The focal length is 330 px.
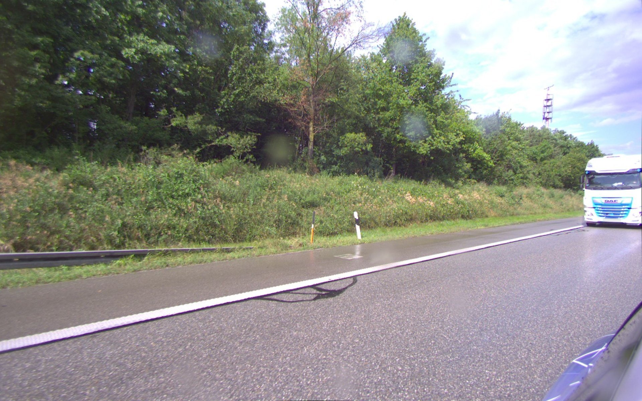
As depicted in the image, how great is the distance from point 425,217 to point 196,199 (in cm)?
1315

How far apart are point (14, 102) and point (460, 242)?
15454 millimetres

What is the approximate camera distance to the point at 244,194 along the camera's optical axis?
1339 centimetres

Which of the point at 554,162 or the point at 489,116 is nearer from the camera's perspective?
the point at 489,116

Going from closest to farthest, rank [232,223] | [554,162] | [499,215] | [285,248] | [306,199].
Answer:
[285,248]
[232,223]
[306,199]
[499,215]
[554,162]

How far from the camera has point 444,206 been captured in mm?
21460

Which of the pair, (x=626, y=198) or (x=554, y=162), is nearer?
(x=626, y=198)

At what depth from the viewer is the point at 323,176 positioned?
19.7 m

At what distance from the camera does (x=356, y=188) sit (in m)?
18.9

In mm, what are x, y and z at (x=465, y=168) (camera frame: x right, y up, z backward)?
(13509, 2474, -30151)

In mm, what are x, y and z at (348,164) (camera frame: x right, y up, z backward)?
(2213, 2174, -23038)

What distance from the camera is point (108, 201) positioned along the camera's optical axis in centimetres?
994

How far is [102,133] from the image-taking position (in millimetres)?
14666

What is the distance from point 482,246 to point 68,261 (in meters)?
10.7

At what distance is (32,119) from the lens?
40.5 ft

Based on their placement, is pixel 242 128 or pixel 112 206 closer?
pixel 112 206

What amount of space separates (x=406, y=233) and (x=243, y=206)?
664 cm

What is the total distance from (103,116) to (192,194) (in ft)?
17.4

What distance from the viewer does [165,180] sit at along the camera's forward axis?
456 inches

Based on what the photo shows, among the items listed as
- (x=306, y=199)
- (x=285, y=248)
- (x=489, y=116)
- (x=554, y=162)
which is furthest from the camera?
(x=554, y=162)

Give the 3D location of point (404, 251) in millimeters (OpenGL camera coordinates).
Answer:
(2444, -1455, -9219)

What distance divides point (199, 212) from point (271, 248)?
10.5ft

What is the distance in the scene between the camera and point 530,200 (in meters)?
33.6
